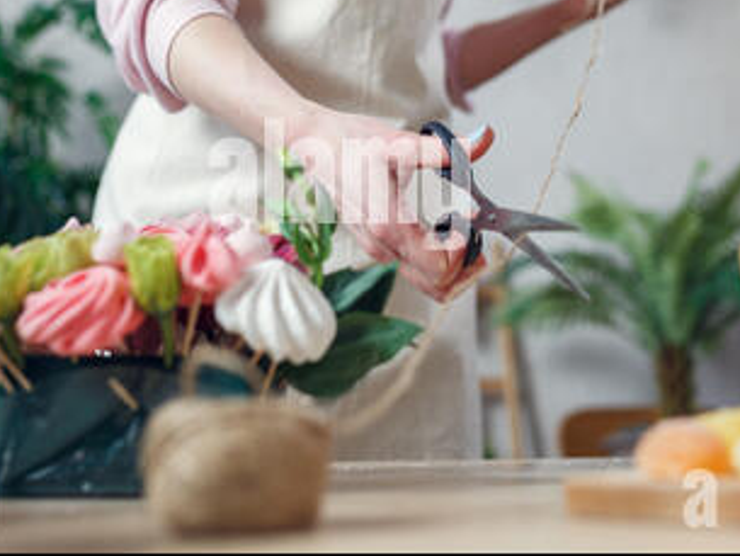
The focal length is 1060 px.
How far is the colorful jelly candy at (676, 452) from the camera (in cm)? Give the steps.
Edges: (633, 456), (729, 448)
Real size: about 3.0 cm
Size in pixels = sqrt((729 - 633)^2 + (456 - 448)^2) = 96 px
Distance from the camera = focal length * real size / size in pixels = 1060 * 3.0 / 96 = 33.1 cm
